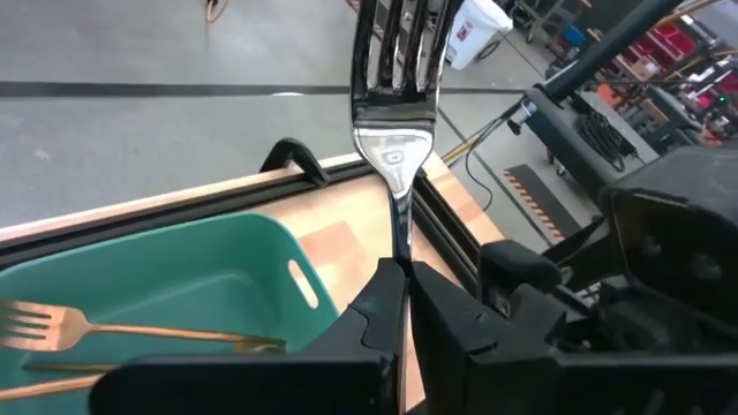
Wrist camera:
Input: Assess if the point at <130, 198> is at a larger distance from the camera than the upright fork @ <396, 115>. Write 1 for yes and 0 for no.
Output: 1
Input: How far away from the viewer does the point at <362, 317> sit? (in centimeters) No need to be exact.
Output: Around 7 centimeters.
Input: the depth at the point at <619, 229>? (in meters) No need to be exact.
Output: Around 0.14 meters.
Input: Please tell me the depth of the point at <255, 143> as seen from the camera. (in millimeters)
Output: Around 1815 millimeters.
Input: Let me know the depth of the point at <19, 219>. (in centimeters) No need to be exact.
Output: Around 109 centimeters.
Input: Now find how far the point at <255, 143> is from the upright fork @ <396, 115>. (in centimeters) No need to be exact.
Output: Around 183 centimeters.
